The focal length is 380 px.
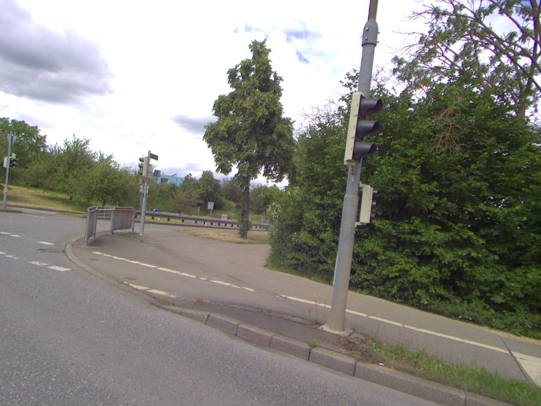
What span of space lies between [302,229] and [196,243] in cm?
592

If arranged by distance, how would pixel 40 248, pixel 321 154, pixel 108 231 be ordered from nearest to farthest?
pixel 40 248 → pixel 321 154 → pixel 108 231

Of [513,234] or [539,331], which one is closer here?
[539,331]

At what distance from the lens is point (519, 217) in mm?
9030

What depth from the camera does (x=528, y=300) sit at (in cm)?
863

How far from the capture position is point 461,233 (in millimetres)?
8749

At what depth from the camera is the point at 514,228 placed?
8.95 metres

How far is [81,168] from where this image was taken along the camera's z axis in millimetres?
43251

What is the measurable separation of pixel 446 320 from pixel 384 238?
232 cm

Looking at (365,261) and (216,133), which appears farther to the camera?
(216,133)

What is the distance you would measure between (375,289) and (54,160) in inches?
1745

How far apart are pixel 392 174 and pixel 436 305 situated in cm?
311

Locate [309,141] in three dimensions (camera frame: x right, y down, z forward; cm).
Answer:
(120, -189, 1235)

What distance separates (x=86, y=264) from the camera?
7.87m

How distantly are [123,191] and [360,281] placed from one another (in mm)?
38314

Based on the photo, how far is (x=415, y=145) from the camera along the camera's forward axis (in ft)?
32.0

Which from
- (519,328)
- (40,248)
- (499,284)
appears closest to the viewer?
(519,328)

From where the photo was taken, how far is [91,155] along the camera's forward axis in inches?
1794

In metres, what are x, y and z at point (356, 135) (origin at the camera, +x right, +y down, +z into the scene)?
(1.06, -0.81, 4.90)

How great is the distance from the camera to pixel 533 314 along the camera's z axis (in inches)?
333

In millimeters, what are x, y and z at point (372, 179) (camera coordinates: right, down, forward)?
(2453, -532, 9481)

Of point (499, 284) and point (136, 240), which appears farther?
point (136, 240)

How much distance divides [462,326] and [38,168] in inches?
1862
